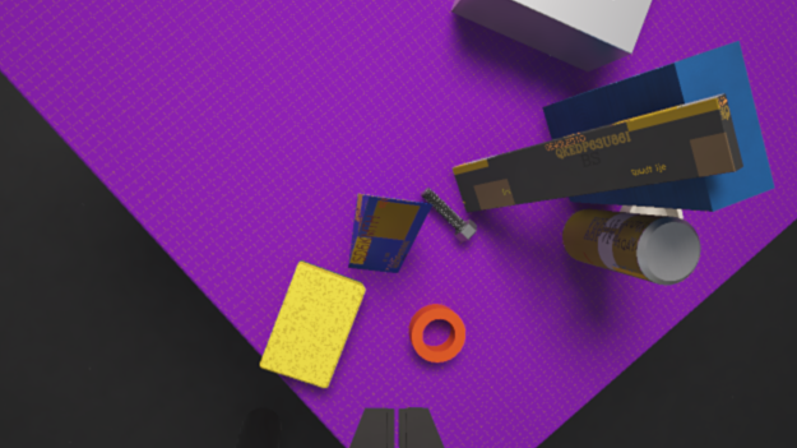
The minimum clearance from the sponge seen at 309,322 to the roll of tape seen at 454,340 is 0.06 m.
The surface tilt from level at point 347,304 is 0 deg.
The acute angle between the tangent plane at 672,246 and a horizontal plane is 0 deg.
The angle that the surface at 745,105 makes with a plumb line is 90 deg.
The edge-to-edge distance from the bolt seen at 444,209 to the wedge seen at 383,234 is 0.01 m.
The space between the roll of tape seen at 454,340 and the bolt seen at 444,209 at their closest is 0.06 m.
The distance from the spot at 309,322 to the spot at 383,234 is 0.11 m.
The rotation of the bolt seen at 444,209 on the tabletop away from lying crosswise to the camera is 43 deg.
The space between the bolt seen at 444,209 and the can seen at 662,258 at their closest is 0.09 m.
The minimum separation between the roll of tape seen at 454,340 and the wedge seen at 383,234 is 0.04 m.
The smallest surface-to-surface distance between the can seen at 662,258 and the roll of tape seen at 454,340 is 0.13 m.
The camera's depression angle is 80 deg.
